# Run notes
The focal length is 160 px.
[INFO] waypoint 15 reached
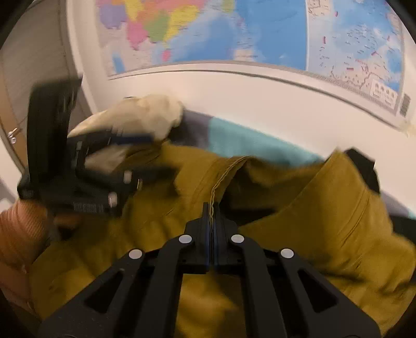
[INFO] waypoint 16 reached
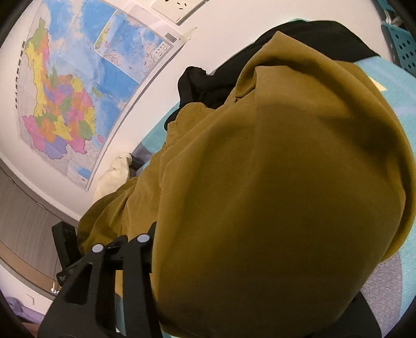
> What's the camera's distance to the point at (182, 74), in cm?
30.9 centimeters
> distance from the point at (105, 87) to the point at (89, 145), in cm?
27.9 centimeters
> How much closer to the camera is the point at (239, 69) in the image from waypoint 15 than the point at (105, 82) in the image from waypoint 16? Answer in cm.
13.0 centimeters
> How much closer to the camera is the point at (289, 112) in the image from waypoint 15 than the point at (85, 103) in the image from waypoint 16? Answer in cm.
18.3 centimeters
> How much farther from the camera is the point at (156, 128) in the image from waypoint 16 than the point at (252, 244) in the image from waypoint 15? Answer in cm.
38.1 centimeters
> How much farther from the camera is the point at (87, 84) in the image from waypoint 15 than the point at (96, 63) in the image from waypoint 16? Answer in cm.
51.6 centimeters
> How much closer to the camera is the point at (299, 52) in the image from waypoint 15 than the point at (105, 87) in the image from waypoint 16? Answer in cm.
21.4 centimeters
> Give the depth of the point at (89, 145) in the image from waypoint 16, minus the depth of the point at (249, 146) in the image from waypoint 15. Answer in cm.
24.3 centimeters
